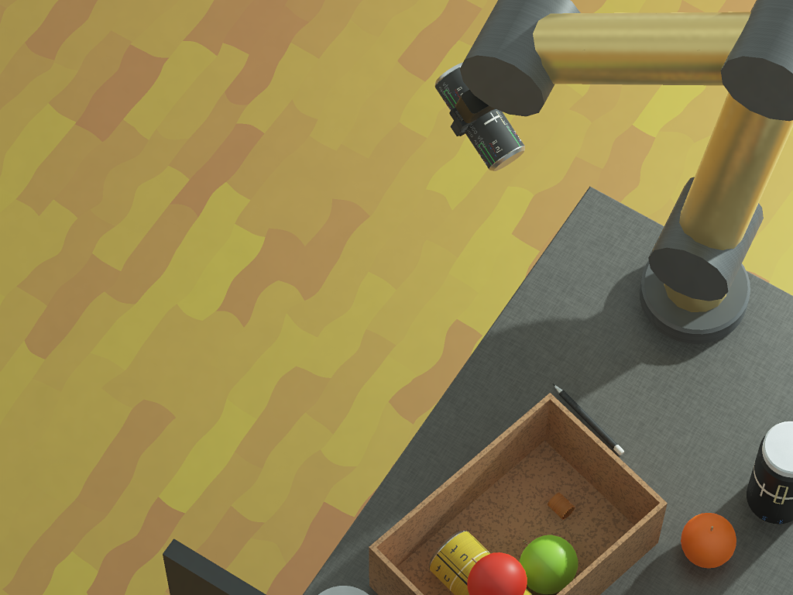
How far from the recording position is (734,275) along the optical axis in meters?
3.270

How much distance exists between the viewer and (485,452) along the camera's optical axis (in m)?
3.198

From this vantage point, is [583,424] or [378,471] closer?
[583,424]

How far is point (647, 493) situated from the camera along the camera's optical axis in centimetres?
318.2

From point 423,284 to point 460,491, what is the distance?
1.056m

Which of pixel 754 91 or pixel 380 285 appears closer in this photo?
pixel 754 91

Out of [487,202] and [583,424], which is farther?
[487,202]

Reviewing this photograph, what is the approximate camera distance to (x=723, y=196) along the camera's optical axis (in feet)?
10.252

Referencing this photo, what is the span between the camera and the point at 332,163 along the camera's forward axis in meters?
4.358

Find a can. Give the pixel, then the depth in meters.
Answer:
(485, 128), 3.279 meters

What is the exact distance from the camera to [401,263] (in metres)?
4.269

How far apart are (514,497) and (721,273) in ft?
1.243

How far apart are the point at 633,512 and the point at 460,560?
23.0cm

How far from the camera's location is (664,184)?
170.97 inches

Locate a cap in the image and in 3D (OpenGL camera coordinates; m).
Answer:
(561, 506), at (0.203, -0.257, -3.269)

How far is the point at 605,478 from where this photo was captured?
10.685 feet

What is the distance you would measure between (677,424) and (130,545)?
1044mm

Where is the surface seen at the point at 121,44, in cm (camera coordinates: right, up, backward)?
(-46.3, 42.6, -446.7)

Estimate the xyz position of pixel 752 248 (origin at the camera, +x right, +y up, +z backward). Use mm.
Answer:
(575, 79, -4286)
